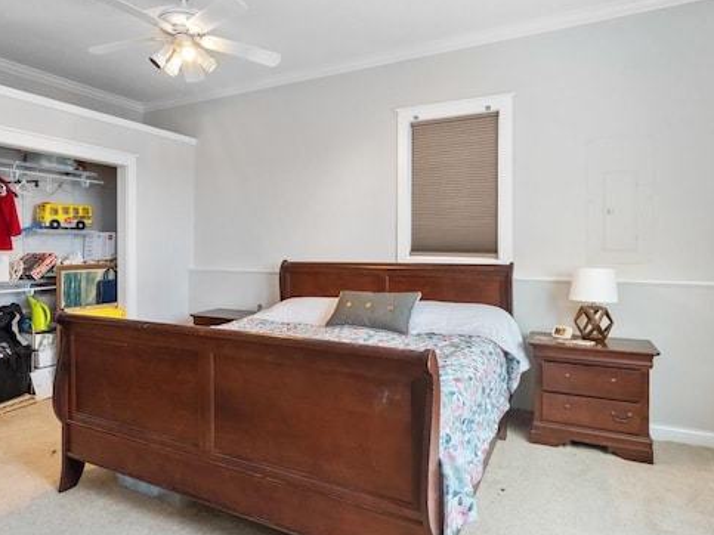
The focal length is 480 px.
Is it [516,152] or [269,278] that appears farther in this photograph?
[269,278]

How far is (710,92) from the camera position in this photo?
3.08m

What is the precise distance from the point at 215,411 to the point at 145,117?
13.8ft

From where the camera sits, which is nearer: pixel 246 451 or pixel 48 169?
pixel 246 451

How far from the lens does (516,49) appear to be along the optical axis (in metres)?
3.49

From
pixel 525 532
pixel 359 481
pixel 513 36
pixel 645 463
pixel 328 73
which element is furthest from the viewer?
pixel 328 73

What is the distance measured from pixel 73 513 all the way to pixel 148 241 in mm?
2671

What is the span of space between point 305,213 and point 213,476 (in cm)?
267

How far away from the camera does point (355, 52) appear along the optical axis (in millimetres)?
3800

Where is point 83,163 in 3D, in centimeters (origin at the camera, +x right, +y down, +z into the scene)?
(-270, -103, 452)

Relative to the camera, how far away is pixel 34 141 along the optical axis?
332 centimetres

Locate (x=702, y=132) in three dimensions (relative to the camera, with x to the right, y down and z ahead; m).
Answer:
(2.10, -0.83, 3.10)

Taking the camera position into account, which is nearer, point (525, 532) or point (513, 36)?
point (525, 532)

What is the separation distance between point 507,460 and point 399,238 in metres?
1.75

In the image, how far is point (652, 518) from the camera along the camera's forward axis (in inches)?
91.8

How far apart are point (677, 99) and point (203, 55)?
9.67 feet

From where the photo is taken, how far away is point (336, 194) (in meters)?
4.14

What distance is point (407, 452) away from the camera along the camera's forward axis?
1.61 metres

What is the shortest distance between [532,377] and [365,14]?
9.10 feet

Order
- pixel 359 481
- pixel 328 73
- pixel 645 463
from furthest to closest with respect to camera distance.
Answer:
pixel 328 73, pixel 645 463, pixel 359 481

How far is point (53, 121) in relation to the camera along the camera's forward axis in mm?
3449

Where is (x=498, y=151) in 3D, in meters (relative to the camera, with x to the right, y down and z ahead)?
(1.02, -0.85, 3.58)

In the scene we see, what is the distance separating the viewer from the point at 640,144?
10.6ft
